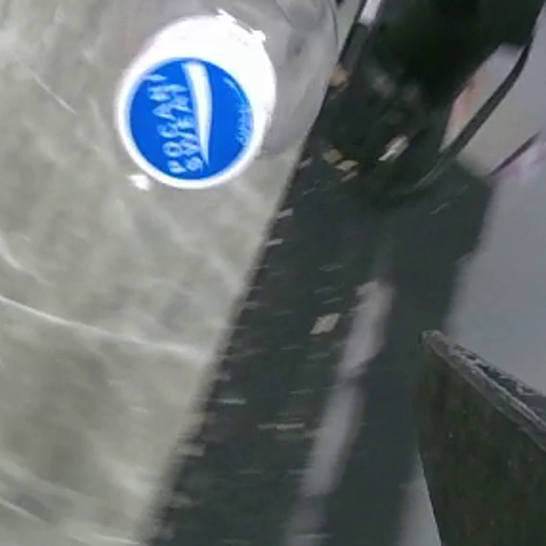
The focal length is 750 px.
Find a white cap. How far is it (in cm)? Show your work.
Location: (195, 94)
Edges: (195, 18), (195, 188)
Apparent span = 188 - 18 = 170 px
True span ≈ 3.3 cm
Depth = focal length · true span / apparent span = 750 · 3.3 / 170 = 14.6 cm
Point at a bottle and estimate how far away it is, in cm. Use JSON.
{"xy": [230, 31], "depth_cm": 14.4}
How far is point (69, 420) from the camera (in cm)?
32.7
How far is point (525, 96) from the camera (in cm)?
53.2
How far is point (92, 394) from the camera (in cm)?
33.6
